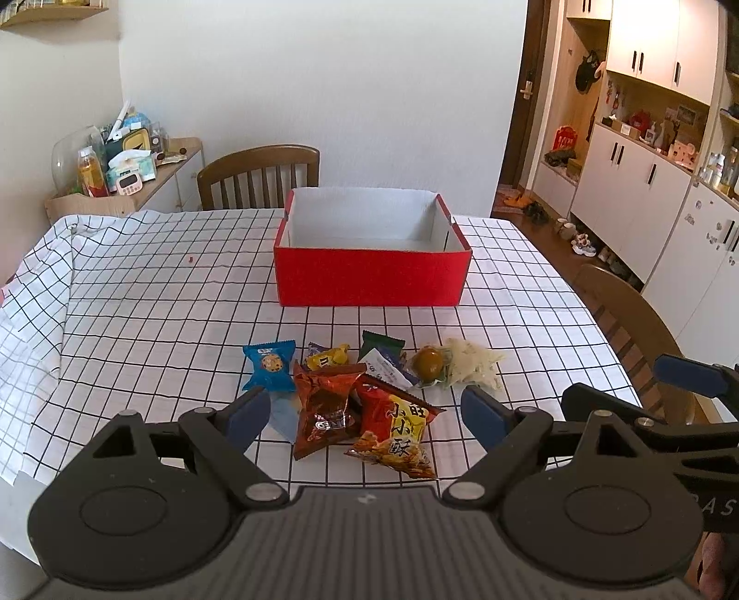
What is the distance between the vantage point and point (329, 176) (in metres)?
1.360

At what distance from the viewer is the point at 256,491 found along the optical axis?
5.9 cm

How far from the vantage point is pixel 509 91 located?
1.140m

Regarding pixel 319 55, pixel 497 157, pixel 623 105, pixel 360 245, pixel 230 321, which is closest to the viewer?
pixel 230 321

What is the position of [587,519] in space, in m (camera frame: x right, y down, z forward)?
(0.040, 0.038, 0.044)

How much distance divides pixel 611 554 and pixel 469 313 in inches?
20.31

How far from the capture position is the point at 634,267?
1.788m

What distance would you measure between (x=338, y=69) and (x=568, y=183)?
2.226 m

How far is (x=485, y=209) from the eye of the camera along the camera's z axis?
5.010 feet

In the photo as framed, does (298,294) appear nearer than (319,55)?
Yes

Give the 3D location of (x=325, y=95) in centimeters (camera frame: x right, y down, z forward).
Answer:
(-15.3, -80.7, 112.9)

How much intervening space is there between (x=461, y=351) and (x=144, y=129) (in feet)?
4.150

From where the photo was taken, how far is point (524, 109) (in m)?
2.564

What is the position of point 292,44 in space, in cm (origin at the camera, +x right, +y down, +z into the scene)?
(-26.9, -96.5, 97.2)

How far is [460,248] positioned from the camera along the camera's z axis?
0.512 m

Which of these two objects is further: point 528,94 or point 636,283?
point 528,94

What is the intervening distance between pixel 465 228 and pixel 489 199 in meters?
0.879

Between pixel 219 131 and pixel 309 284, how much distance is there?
107.6 cm

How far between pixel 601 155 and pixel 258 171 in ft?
7.663

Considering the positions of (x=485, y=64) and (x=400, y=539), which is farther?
(x=485, y=64)

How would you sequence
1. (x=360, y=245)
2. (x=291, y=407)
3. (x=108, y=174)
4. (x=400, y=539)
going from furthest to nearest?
(x=108, y=174) > (x=360, y=245) > (x=291, y=407) > (x=400, y=539)

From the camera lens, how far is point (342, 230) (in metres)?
0.661

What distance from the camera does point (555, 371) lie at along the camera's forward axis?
448 millimetres
